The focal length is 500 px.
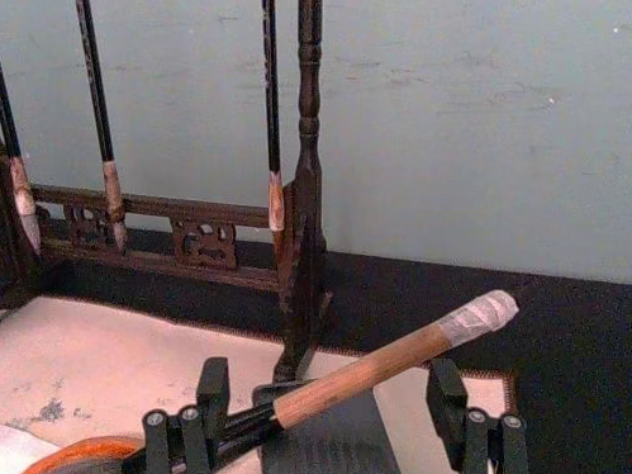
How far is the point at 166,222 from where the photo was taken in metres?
0.560

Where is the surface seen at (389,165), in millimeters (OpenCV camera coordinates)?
(67, -66, 457)

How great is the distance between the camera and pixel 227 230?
1.102ft

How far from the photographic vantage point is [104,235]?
36.3 centimetres

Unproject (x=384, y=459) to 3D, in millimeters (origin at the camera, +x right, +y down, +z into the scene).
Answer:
(30, 96, 220)

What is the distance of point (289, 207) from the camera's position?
30.7cm

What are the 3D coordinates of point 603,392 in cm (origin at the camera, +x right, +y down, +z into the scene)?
(18.2, 9.8, 32.1)

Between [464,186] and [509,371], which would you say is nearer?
[509,371]

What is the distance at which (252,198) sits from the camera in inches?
20.21

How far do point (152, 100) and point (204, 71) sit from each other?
69 millimetres

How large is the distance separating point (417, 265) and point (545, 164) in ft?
0.466

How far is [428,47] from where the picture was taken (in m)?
0.404

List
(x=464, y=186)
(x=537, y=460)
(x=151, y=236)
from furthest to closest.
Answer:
(x=151, y=236) > (x=464, y=186) > (x=537, y=460)

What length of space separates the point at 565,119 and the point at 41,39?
51.1 cm

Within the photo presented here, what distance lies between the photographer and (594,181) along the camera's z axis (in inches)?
16.30

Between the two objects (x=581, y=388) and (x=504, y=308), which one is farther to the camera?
(x=581, y=388)

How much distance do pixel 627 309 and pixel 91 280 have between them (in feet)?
1.483

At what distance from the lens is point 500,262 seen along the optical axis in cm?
46.9

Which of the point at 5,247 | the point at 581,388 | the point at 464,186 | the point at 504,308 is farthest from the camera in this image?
the point at 464,186

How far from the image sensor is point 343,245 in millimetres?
506

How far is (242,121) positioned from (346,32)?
5.15 inches

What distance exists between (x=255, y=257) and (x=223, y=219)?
168 millimetres
